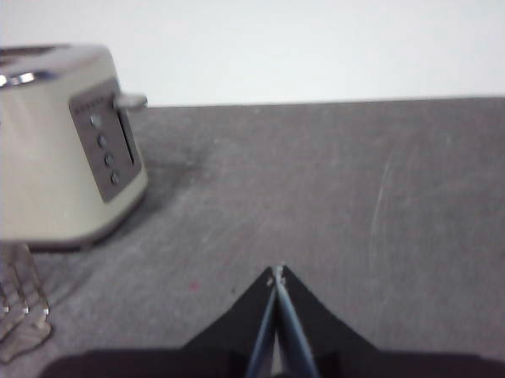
To be in line with the toaster, the fingertips should slide 19 centimetres left.
The toaster has a depth from the camera of 33 centimetres.
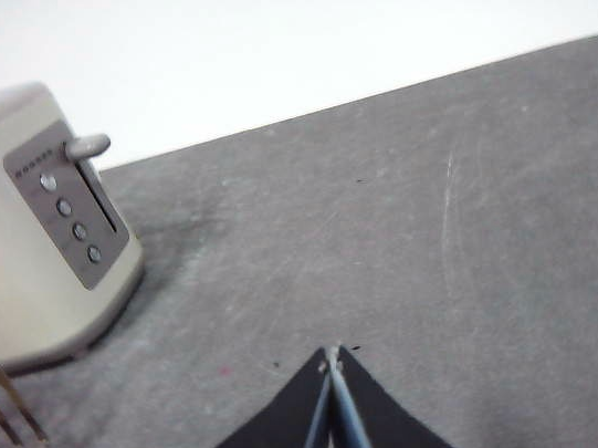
To be in line with the grey lever button, the fingertips should slide 18 centimetres left.
The grey lever button has a depth from the camera of 37 centimetres.
